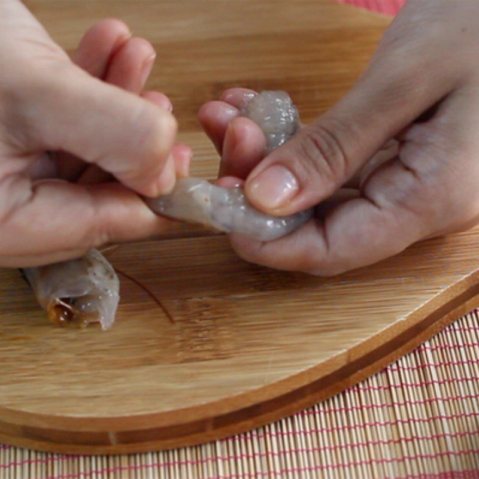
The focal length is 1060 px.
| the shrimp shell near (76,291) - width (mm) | 26 |
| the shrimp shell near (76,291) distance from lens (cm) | 35.4 |
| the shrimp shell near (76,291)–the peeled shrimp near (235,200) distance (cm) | 6.1 |
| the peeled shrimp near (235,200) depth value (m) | 0.349 |
